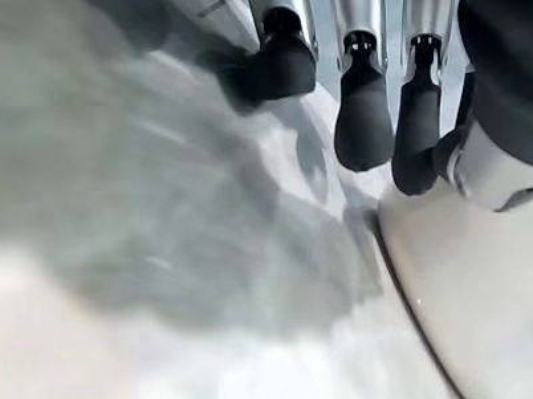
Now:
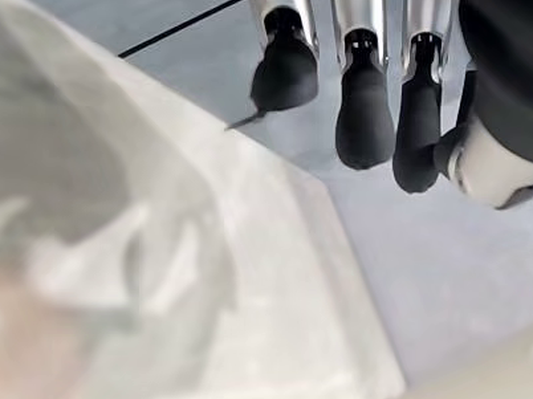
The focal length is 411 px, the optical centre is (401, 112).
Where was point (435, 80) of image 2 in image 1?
on the gripper
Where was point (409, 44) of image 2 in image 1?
on the gripper
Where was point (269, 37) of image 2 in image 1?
on the gripper
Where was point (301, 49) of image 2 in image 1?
on the gripper
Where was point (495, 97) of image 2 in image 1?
on the gripper
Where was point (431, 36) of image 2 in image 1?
on the gripper
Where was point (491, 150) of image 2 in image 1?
on the gripper
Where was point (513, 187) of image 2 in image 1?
on the gripper
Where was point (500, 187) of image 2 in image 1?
on the gripper
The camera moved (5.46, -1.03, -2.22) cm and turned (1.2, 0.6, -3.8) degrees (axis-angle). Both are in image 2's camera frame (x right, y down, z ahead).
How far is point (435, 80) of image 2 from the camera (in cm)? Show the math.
Match in image 1: it moves with the camera, so can't triangulate
Depth by eye ≈ 14.8 cm
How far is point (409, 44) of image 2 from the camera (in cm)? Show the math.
Match in image 1: it moves with the camera, so can't triangulate
Depth by eye ≈ 14.9 cm
